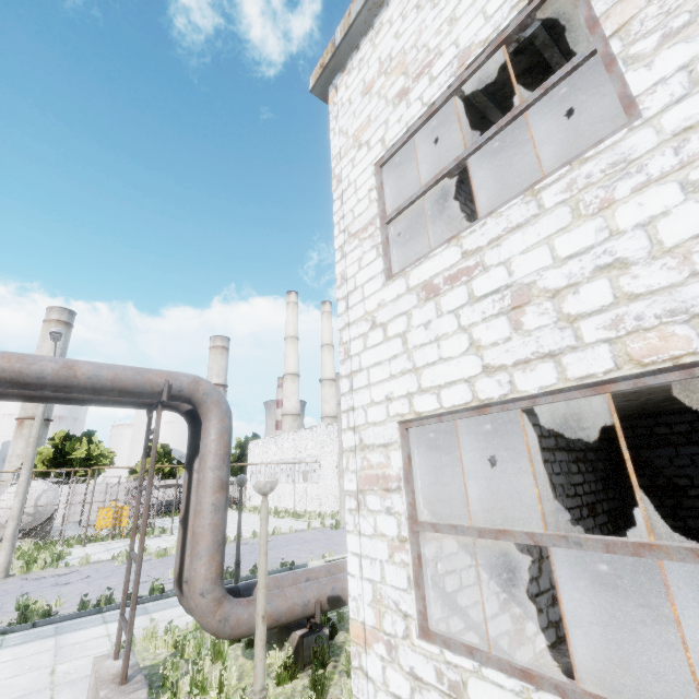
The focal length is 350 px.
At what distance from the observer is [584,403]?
6656mm

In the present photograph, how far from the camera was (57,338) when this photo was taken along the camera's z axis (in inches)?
638

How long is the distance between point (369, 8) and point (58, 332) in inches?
696

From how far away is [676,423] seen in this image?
356 inches

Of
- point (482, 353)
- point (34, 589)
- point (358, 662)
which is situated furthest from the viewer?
point (34, 589)

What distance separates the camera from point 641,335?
2420mm

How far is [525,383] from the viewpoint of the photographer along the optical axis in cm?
301

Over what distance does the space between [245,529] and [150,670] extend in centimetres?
1989

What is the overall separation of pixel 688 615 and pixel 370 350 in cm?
854

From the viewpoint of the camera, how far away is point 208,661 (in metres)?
6.34

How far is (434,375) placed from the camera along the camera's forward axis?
3822 millimetres

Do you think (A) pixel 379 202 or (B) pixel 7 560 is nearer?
(A) pixel 379 202

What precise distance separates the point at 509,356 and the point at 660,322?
41.9 inches

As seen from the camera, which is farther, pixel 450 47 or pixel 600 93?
pixel 600 93

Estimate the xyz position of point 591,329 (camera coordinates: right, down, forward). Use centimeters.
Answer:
(185, -15, 267)

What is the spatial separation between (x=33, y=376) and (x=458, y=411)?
20.3ft

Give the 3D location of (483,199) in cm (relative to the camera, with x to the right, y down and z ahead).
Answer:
(377, -424, 986)

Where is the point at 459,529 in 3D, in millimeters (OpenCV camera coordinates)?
(1043, 1707, 3320)

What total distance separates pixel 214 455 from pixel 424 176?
755cm

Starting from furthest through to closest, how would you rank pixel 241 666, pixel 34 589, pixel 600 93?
pixel 34 589 > pixel 600 93 > pixel 241 666

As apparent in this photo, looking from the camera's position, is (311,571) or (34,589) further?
(34,589)

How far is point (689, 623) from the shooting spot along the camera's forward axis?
6.60 metres

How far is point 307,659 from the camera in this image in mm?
6477
